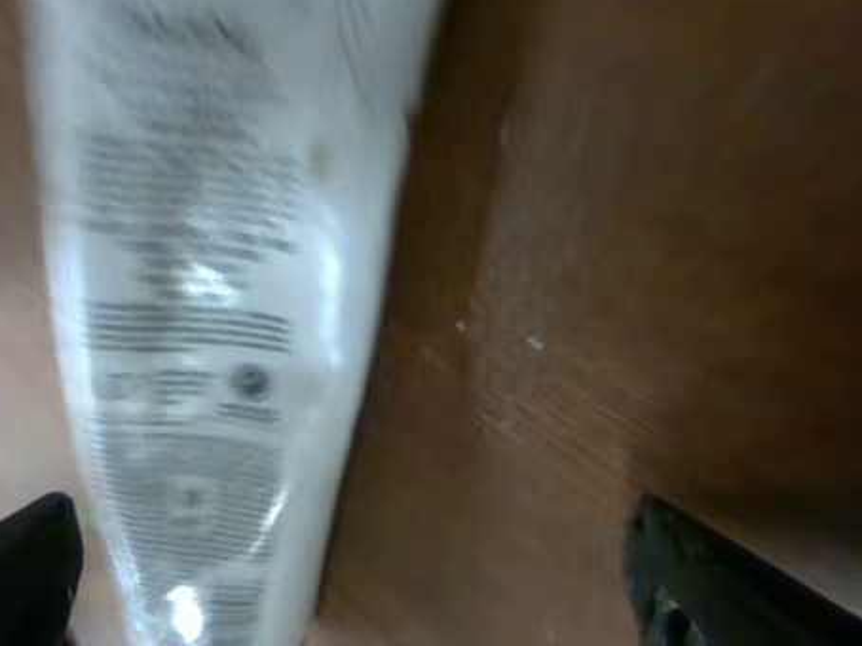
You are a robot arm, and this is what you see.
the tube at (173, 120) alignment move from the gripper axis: left: 0.033 meters, then up: 0.053 meters
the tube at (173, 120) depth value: 0.120 meters
